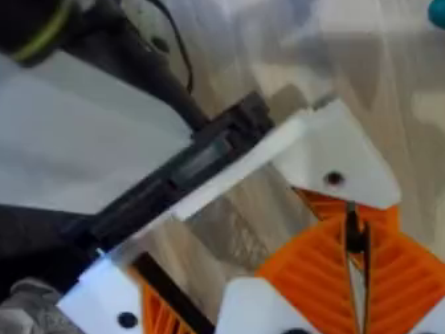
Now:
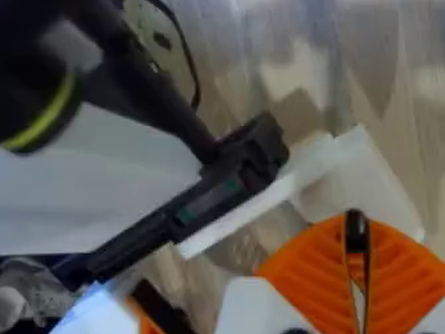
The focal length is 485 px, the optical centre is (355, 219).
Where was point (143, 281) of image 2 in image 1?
[144, 253]
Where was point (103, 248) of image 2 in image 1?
[105, 212]
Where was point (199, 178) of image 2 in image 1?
[190, 142]
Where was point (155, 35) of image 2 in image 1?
[154, 39]
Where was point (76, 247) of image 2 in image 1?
[80, 208]
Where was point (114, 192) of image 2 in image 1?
[112, 144]
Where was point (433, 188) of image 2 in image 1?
[421, 176]
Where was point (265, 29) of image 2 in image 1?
[256, 30]
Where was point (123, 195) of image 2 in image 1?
[121, 148]
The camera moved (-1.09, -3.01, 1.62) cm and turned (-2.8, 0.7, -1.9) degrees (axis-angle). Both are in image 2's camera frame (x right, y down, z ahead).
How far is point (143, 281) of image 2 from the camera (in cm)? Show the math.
In image 1: (144, 253)
Lens distortion: small
Without the rotation = (144, 253) rotated by (2.8, -0.7, 1.9) degrees = (137, 222)
Parallax in y = 222 - 281 = -59 px
Pixels from centre = 222 - 219 = 3 px
Depth = (focal length · move down - pixels from centre · move ahead) / parallax = (485 · (-3.01) - 3 · 1.62) / (-59) = (-1459.85 - 4.86) / (-59) = -1464.71 / (-59) = 24.8 cm
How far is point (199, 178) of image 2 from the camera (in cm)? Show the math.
In image 1: (190, 142)
Lens distortion: small
Without the rotation = (190, 142) rotated by (2.8, -0.7, 1.9) degrees = (185, 111)
Parallax in y = 111 - 178 = -67 px
Pixels from centre = 111 - 219 = -108 px
Depth = (focal length · move down - pixels from centre · move ahead) / parallax = (485 · (-3.01) - (-108) · 1.62) / (-67) = (-1459.85 - (-174.96)) / (-67) = -1284.89 / (-67) = 19.2 cm
